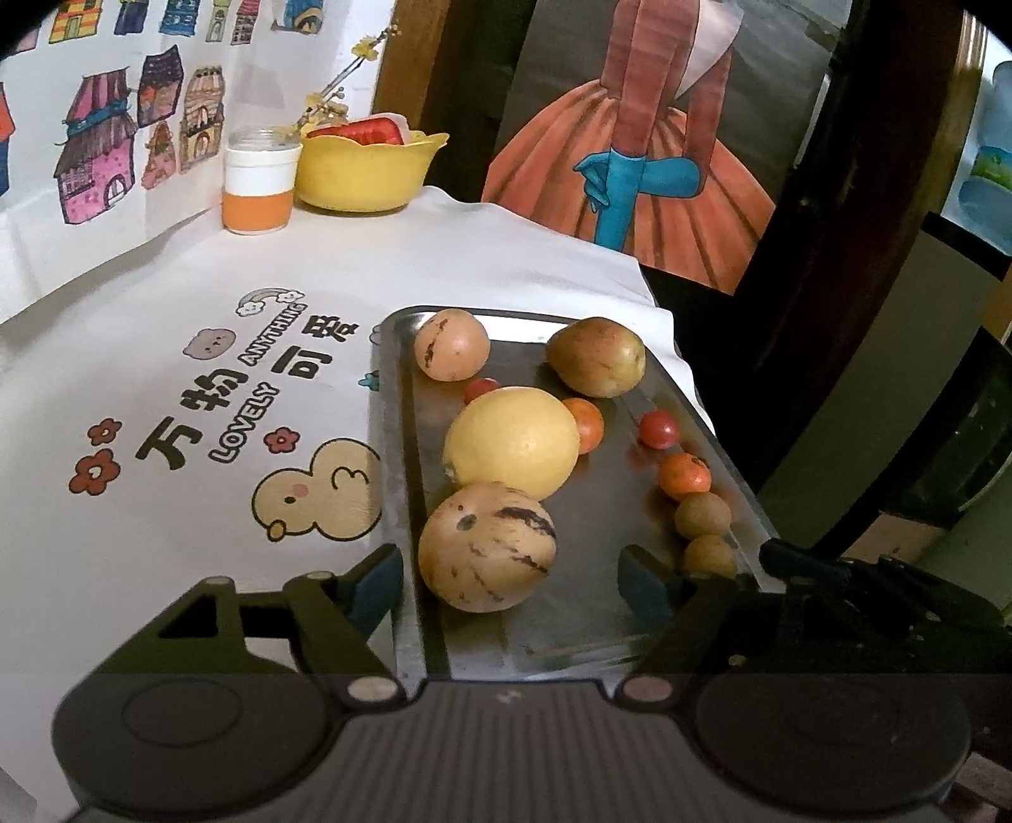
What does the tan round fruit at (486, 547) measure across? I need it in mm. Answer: Around 47 mm across.
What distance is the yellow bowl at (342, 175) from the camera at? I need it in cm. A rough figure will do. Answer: About 44 cm from the camera.
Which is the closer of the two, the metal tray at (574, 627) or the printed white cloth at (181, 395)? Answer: The metal tray, I think.
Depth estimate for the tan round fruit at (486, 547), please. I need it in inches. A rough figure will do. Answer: About 6 in.
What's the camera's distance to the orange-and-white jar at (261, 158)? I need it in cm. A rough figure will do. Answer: It's roughly 35 cm from the lens.
